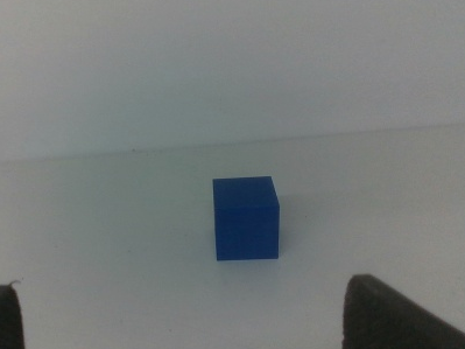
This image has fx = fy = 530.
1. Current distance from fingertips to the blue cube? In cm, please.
The fingertips are 29.2 centimeters from the blue cube.
